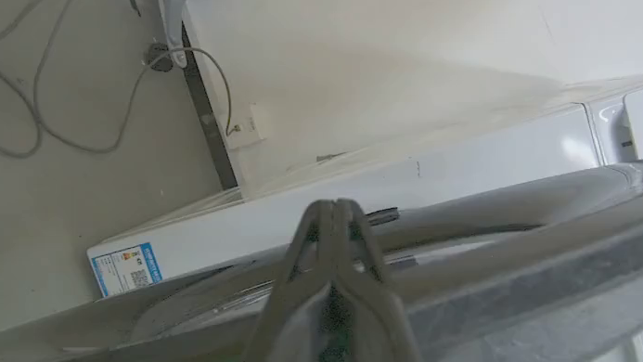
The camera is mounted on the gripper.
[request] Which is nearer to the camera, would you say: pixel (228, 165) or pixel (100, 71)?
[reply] Going with pixel (100, 71).
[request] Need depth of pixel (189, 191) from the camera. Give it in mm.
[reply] 1013 mm.
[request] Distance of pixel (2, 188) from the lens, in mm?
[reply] About 625 mm.
